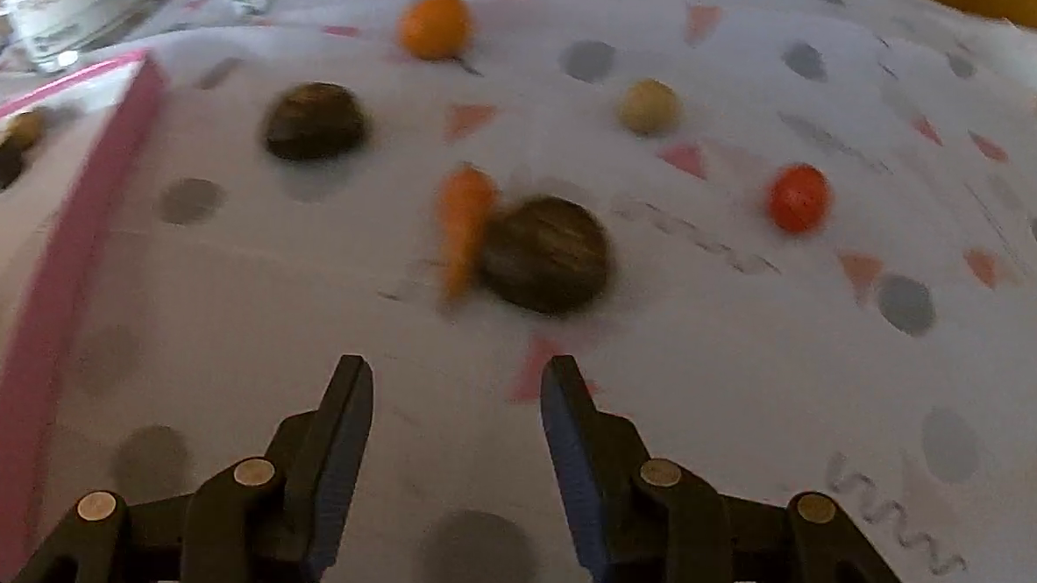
To get to the spot where the dark round fruit at [547, 260] is, the carrot at [469, 193] should go, by the camera's axes, 2.3 cm right, 2.2 cm down and 3.0 cm back.
Pushing the orange fruit at [435, 26] to the dark round fruit at [547, 260] moves it, in depth from the camera, closer
Along the image's vertical axis, the orange fruit at [435, 26] is displaced from the carrot in this direction: up.
